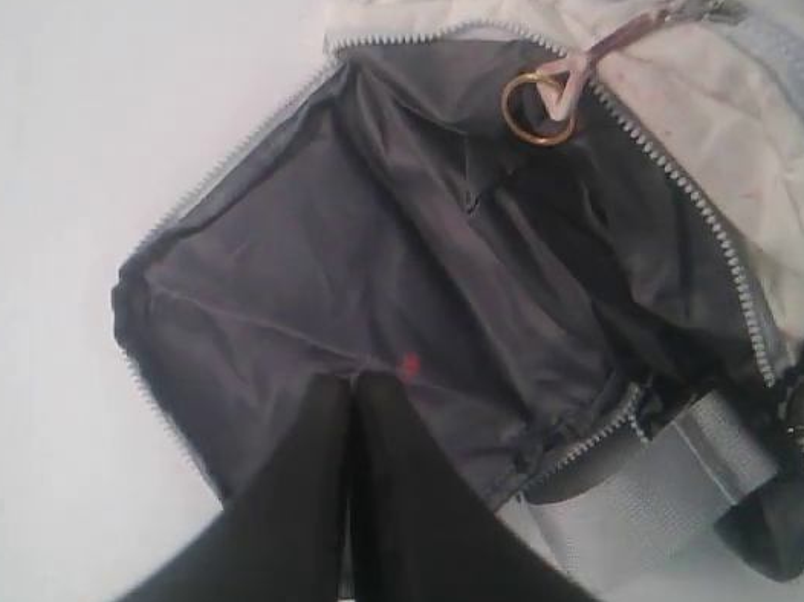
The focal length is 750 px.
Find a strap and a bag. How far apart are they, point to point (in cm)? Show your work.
Strap: at (671, 486), depth ≈ 29.2 cm
Bag: at (596, 306), depth ≈ 31.9 cm
Difference in the image plane ≈ 6.9 cm
Depth difference = 31.9 − 29.2 = 2.7 cm
Distance = √(difference in the image plane² + depth difference²) = √(6.9² + 2.7²) = 7.4 cm
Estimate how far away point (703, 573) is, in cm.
33.3
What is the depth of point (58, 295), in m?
0.371
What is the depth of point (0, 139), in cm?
39.1
